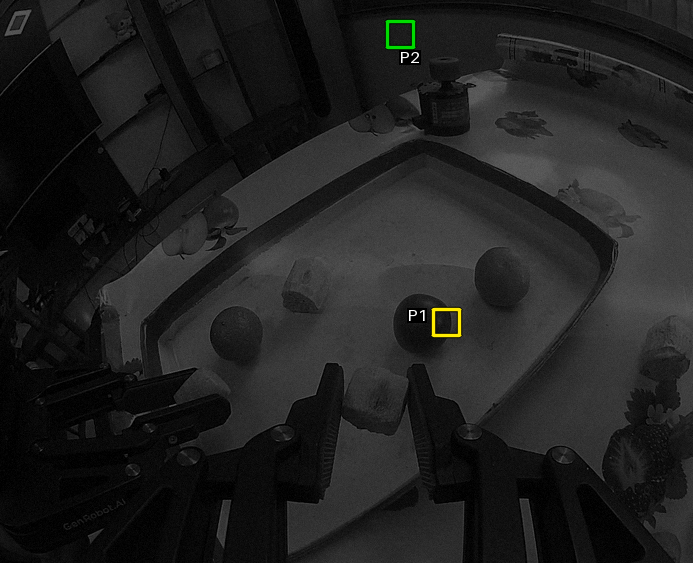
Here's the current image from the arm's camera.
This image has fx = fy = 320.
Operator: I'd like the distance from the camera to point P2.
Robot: Around 132.8 cm
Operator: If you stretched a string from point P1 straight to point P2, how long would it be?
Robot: Around 182.5 cm
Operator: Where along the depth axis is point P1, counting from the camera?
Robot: Around 15.8 cm
